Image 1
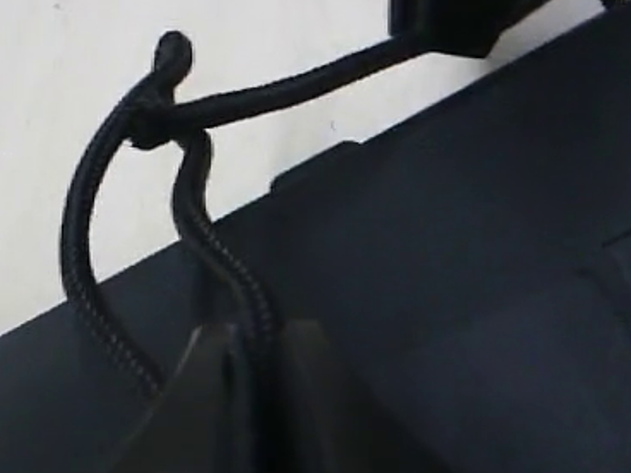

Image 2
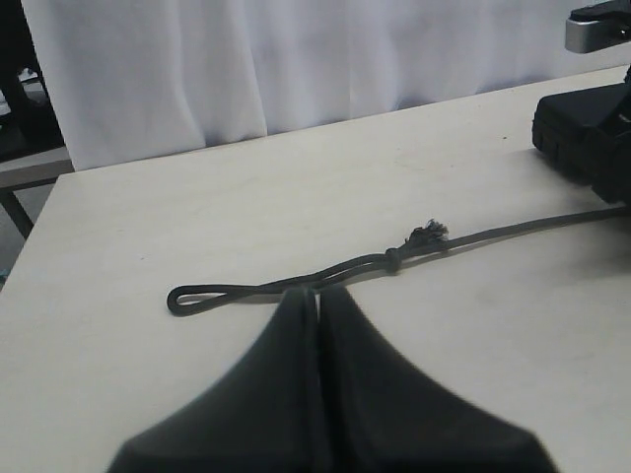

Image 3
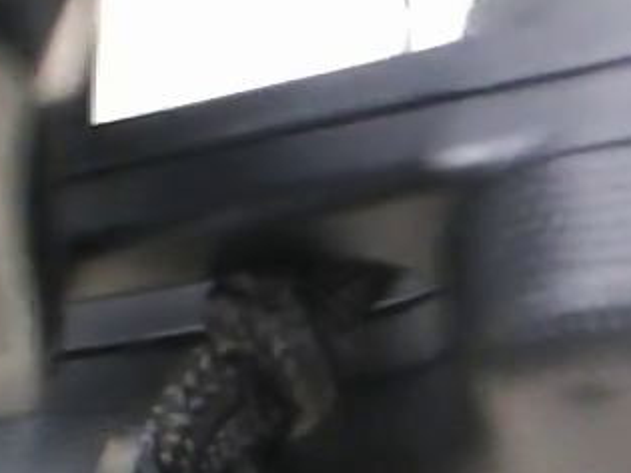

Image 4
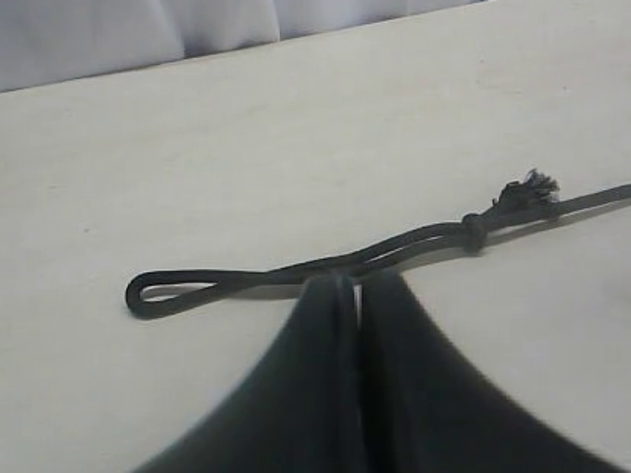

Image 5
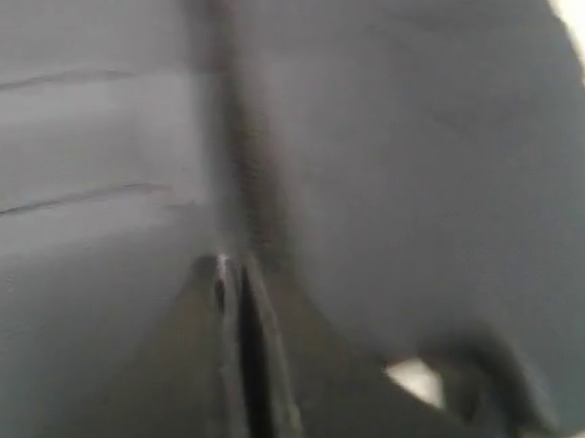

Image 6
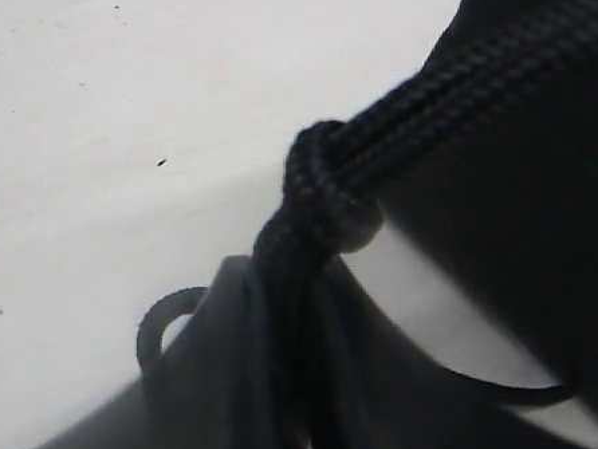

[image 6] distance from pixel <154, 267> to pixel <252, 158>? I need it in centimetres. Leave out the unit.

7.7

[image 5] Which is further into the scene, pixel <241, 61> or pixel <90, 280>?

pixel <241, 61>

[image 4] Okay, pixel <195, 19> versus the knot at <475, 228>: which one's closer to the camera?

knot at <475, 228>

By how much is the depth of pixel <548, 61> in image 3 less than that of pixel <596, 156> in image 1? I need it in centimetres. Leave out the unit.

10.3

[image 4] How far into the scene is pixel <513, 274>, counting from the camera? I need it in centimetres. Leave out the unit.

39.0

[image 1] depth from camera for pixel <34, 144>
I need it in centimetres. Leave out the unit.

38.2

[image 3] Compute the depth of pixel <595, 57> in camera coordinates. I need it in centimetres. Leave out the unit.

10.4

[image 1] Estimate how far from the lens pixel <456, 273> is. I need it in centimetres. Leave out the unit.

20.8

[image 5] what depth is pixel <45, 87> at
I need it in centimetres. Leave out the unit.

20.7

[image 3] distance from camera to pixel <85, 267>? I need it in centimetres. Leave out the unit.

11.7

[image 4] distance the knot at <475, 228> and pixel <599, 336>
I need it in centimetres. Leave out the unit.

9.1

